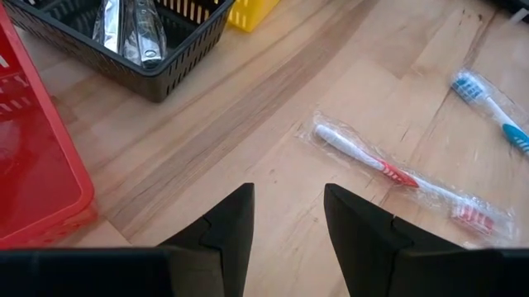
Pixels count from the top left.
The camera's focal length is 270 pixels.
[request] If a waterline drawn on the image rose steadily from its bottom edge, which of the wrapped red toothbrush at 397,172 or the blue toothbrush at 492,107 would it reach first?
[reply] The wrapped red toothbrush
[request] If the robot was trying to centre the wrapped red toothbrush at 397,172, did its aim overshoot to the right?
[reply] No
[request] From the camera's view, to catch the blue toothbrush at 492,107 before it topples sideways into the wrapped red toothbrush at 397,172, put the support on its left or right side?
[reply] Left
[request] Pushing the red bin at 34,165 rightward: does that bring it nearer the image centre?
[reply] Yes
